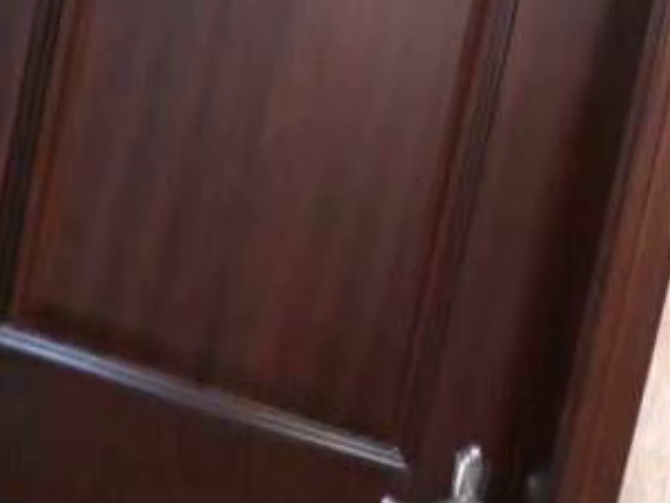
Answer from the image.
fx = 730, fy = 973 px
If I'm looking through this camera, how far away is the surface at x=424, y=437? Round it. 30 inches
What's the range from the camera to the surface at x=372, y=419? Round it. 30 inches
depth from camera for the surface at x=528, y=290
Round it. 31 inches
